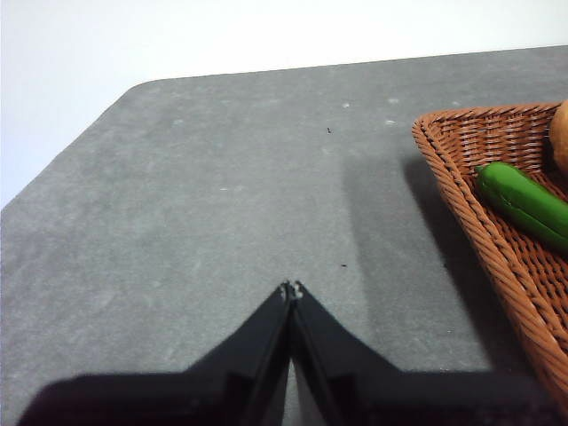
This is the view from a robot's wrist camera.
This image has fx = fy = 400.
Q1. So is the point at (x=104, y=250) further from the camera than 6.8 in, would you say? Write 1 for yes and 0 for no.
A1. 1

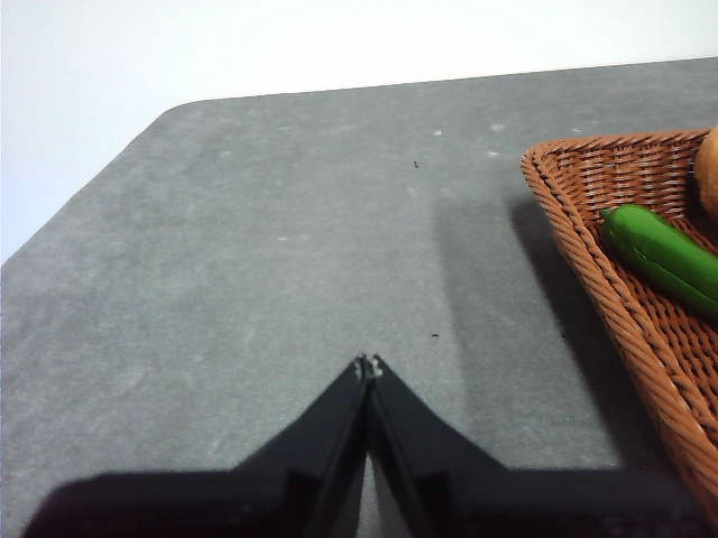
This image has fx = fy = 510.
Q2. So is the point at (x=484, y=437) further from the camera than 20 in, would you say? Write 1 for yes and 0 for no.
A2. 0

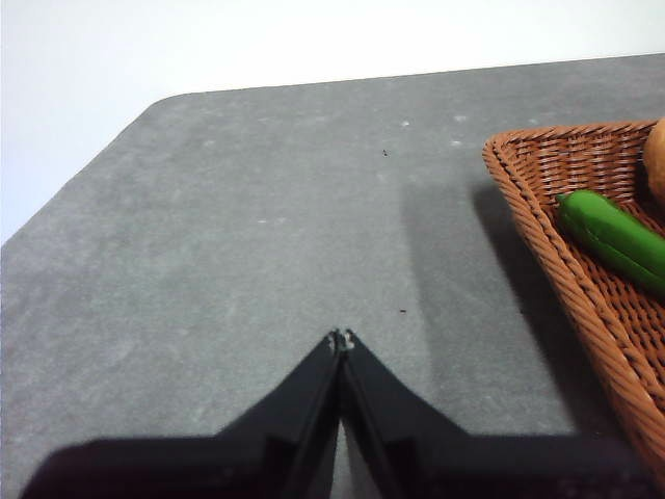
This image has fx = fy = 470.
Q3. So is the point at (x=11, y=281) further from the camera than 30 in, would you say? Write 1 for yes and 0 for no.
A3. 0

